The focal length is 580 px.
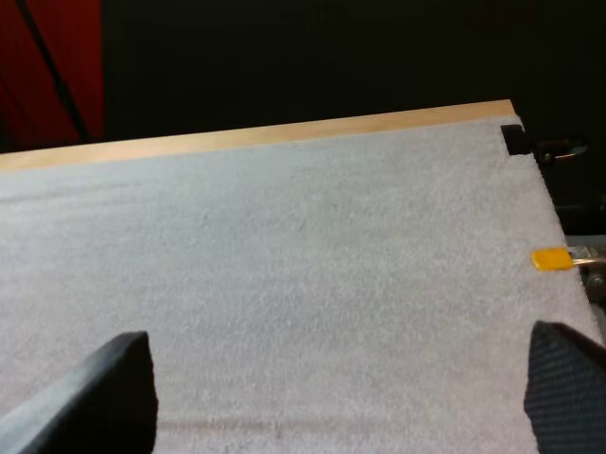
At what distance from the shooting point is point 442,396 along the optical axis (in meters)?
0.482

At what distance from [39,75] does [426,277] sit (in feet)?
3.647

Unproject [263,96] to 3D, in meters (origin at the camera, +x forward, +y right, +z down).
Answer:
(1.177, -0.094, -0.284)

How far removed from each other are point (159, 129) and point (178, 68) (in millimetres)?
173

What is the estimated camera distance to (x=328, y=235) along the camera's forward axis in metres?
0.660

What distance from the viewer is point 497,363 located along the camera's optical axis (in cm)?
49.8

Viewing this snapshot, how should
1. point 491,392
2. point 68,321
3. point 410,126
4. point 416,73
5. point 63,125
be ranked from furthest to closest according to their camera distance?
1. point 63,125
2. point 416,73
3. point 410,126
4. point 68,321
5. point 491,392

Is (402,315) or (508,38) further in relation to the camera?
(508,38)

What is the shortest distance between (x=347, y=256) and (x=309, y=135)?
0.889ft

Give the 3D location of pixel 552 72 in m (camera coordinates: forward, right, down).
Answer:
(1.017, 0.424, -0.287)

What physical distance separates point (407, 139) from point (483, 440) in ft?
1.461

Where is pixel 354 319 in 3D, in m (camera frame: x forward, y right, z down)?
(0.561, 0.044, 0.081)

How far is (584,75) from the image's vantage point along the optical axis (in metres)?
1.012

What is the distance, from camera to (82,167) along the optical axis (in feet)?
2.828

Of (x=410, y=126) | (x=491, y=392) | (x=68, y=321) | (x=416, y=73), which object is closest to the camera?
(x=491, y=392)

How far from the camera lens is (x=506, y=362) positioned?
497mm

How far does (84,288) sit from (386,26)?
67.9cm

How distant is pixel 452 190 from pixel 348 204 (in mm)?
124

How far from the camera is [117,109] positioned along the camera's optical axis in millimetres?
1318

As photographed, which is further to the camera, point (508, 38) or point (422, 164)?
point (508, 38)

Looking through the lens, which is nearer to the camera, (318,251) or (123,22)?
(318,251)

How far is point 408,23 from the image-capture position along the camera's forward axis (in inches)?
39.47

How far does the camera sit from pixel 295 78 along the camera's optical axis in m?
1.127
